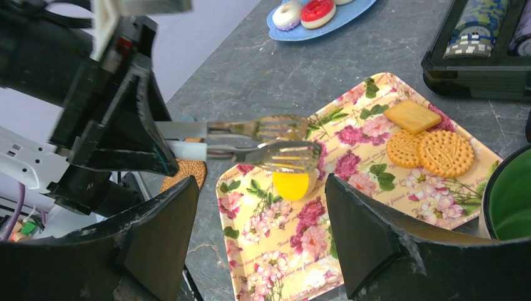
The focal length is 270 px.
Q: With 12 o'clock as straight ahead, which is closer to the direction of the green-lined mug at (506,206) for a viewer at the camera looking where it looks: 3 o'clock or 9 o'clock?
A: 3 o'clock
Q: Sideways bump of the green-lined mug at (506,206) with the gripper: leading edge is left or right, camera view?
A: right
